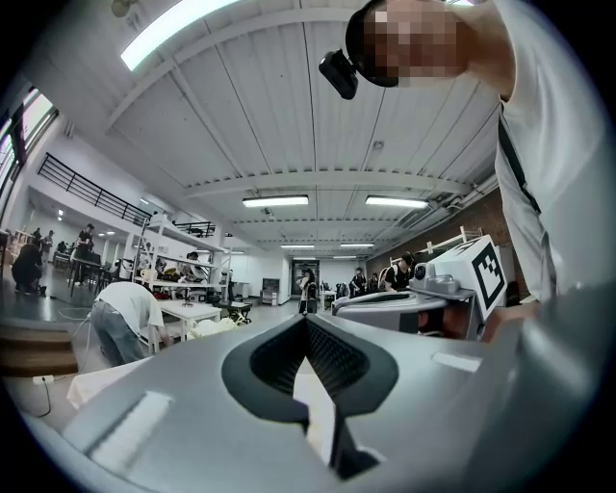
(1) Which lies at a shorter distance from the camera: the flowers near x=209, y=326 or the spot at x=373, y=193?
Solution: That would be the flowers near x=209, y=326.
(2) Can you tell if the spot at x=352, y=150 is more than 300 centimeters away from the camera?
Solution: nope
